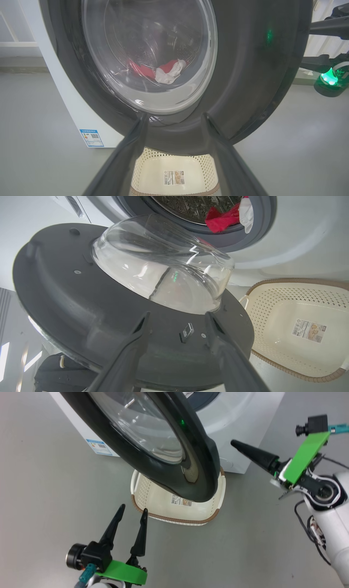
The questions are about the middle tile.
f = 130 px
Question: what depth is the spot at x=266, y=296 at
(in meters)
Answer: 0.437 meters

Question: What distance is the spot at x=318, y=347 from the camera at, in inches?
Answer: 14.1 inches

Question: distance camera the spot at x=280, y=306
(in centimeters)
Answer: 45.3 centimeters

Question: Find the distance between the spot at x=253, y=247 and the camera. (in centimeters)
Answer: 31.0 centimeters

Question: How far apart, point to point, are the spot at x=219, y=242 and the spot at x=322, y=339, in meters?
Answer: 0.404 meters

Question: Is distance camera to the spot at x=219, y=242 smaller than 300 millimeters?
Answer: no

